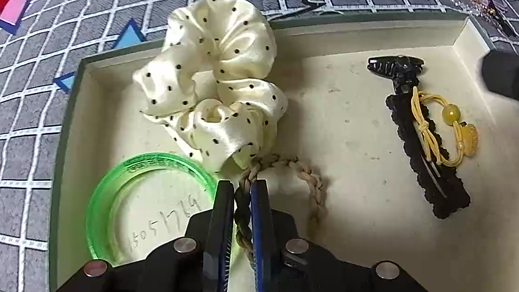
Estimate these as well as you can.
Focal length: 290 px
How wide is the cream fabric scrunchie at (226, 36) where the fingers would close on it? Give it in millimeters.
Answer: 62
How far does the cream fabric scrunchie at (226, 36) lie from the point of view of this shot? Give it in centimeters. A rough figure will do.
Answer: 15
